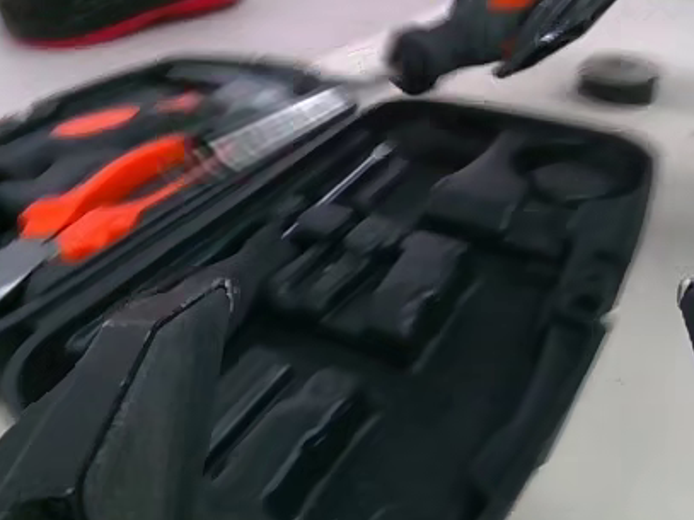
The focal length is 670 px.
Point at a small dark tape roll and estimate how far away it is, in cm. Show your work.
Pixel: (613, 79)
Edges: (580, 74), (656, 85)
Size in the image = sqrt((656 - 580)**2 + (85 - 74)**2) = 77 px
Physical size ~ 4.6 cm
Depth = focal length * physical size / size in the image = 670 * 4.6 / 77 = 40.0 cm
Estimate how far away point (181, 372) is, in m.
0.080
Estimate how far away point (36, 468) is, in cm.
6.0
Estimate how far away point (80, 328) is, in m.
0.195
